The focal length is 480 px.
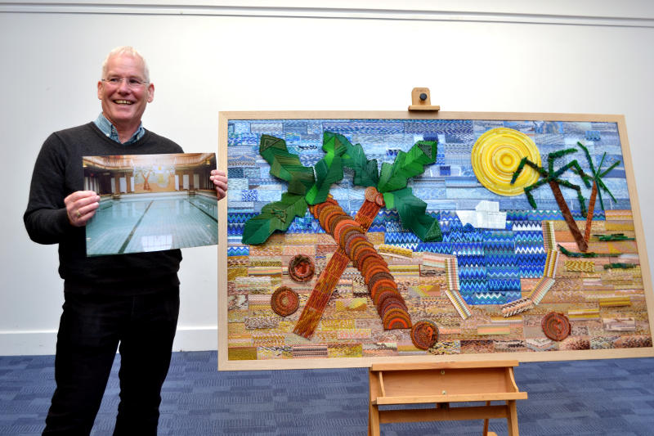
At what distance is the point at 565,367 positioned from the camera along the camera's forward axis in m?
2.88

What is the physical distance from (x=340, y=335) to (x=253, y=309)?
32cm

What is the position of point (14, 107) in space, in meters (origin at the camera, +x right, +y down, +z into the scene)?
(-2.08, -0.73, 3.23)

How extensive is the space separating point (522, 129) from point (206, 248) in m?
2.22

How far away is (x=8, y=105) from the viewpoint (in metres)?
3.22

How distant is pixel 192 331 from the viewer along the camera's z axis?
10.7 feet

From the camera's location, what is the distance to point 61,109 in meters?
3.26

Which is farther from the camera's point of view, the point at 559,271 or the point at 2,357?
the point at 2,357

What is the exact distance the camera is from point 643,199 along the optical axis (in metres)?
3.54

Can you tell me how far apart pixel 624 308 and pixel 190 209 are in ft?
5.35

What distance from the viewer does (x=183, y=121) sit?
3.32 meters

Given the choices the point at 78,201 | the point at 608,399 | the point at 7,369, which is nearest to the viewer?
the point at 78,201

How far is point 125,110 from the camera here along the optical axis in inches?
52.6

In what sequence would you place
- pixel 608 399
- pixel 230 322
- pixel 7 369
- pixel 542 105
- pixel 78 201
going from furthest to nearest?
pixel 542 105, pixel 7 369, pixel 608 399, pixel 230 322, pixel 78 201

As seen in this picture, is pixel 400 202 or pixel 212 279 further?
pixel 212 279

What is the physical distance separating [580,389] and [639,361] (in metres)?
0.77

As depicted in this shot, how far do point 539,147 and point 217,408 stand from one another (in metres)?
1.84

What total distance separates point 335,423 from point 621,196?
1524 mm

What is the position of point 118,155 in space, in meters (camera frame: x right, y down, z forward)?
(-0.56, -0.17, 1.31)

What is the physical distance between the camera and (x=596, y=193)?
190cm

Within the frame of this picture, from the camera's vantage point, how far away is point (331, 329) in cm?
171

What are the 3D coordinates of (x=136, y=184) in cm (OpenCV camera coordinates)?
(-52, -9, 133)

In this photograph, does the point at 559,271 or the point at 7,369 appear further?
the point at 7,369
